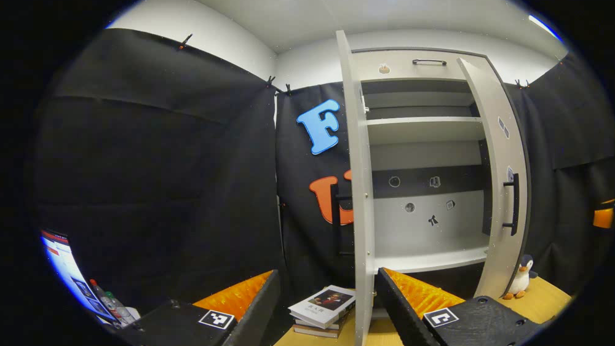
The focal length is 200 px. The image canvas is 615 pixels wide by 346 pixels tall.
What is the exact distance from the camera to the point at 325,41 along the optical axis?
1627 millimetres

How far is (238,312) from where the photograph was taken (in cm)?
7.8

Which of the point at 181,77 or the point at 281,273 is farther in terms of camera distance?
the point at 281,273

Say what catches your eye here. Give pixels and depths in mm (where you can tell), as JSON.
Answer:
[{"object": "toy penguin", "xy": [522, 278]}, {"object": "lit screen", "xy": [64, 265]}, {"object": "white cabinet", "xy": [427, 164], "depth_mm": 640}]

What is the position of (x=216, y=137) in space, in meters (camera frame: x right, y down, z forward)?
(-0.401, -0.181, 0.790)

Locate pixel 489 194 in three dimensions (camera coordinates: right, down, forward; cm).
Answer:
(66.9, 7.8, 49.1)

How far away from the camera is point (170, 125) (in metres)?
0.593

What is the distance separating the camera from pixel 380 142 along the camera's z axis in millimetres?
679

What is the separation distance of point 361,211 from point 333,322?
58.3cm

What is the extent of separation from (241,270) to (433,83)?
3.784 feet

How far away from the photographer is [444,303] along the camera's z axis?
0.066 metres

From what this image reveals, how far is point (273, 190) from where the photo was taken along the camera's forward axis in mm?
1094

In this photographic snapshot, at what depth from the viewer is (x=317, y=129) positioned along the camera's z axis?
1123mm

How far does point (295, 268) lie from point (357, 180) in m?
1.045

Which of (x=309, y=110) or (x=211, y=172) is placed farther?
(x=309, y=110)

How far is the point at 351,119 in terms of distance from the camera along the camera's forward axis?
25.2cm

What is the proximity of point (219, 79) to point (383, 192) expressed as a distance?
0.921 m

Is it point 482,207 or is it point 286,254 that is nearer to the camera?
point 482,207
